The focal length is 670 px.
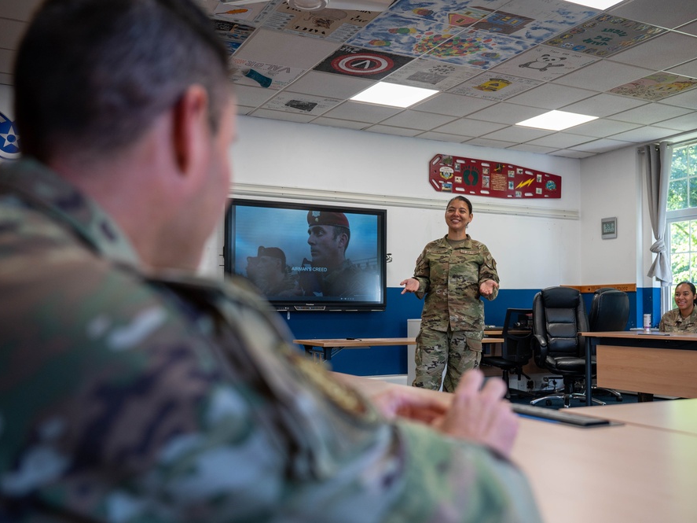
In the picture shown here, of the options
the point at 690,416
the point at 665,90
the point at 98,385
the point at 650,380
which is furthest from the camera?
the point at 665,90

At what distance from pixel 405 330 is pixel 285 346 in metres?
7.29

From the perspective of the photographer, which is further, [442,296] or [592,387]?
[592,387]

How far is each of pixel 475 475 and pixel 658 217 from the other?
8093 mm

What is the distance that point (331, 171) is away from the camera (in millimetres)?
7355

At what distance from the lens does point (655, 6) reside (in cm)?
443

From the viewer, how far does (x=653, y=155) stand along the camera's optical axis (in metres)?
7.86

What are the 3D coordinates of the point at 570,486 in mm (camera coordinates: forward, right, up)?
(918, 306, -310)

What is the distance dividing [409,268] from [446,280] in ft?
8.79

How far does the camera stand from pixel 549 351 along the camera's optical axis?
249 inches

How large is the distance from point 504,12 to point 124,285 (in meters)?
4.67

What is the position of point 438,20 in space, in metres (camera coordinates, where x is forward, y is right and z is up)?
(4.69, 0.63, 1.69)

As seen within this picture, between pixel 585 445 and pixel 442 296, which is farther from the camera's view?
pixel 442 296

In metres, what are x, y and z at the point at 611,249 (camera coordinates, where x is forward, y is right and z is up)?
(8.41, 3.32, 0.15)

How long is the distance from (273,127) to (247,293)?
6844mm

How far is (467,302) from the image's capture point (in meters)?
4.99

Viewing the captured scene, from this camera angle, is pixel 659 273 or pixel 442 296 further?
pixel 659 273

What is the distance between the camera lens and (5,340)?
0.36m

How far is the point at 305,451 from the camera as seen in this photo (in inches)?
14.9

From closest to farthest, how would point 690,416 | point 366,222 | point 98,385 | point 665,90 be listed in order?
point 98,385
point 690,416
point 665,90
point 366,222

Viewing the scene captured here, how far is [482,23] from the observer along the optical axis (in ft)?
15.5

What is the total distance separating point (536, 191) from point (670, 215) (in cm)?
159

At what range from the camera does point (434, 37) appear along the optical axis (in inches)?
196
